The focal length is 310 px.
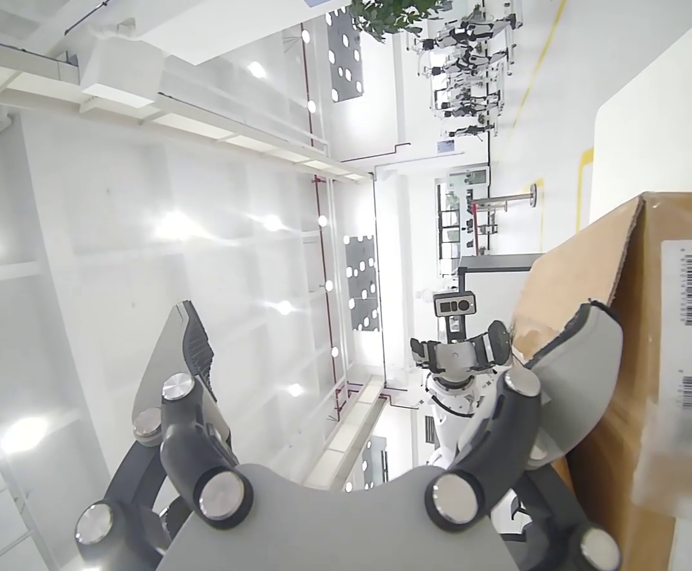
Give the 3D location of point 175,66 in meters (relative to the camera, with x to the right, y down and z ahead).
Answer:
(-2.025, -2.552, 3.498)

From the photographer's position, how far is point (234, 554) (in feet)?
0.17

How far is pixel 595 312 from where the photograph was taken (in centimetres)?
8.4

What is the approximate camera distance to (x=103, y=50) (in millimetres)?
2629

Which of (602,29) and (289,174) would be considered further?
(289,174)

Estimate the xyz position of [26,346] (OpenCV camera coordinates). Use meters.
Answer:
(-2.797, 0.543, 2.680)

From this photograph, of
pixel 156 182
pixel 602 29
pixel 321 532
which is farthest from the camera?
pixel 156 182

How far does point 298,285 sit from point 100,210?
294.0cm

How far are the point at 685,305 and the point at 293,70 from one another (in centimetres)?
641.8

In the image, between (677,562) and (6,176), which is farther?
(6,176)

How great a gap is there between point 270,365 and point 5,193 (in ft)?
11.77

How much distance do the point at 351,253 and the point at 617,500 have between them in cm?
616.5

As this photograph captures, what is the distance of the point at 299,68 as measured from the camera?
5346 millimetres

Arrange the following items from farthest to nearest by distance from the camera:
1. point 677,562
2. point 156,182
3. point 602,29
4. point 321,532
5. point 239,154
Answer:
1. point 239,154
2. point 156,182
3. point 602,29
4. point 677,562
5. point 321,532

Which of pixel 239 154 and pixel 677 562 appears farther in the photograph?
pixel 239 154

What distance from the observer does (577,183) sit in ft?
7.13

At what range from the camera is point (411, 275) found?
5892 millimetres

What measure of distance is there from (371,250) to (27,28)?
17.201 feet

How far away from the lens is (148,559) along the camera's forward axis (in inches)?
2.59

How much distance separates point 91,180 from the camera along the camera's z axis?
119.68 inches

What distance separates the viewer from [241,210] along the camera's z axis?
4.54m

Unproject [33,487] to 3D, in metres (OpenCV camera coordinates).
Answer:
(-2.717, 1.766, 2.662)

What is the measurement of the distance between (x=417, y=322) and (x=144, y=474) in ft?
20.10
